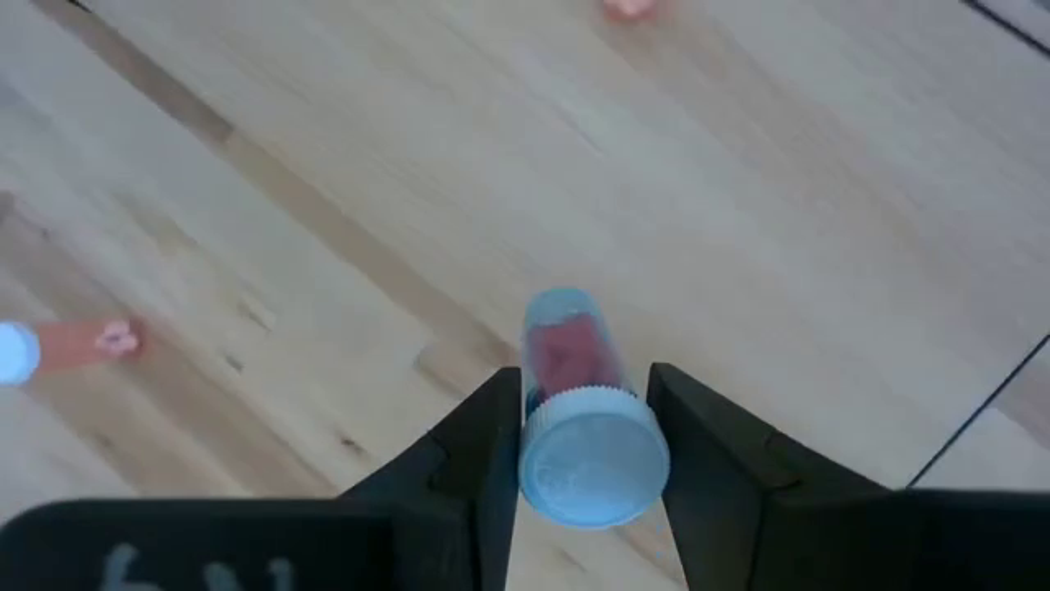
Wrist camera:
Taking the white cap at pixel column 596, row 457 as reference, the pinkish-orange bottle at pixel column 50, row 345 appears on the left side in the photo.
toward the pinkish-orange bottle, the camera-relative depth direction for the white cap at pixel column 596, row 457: farther
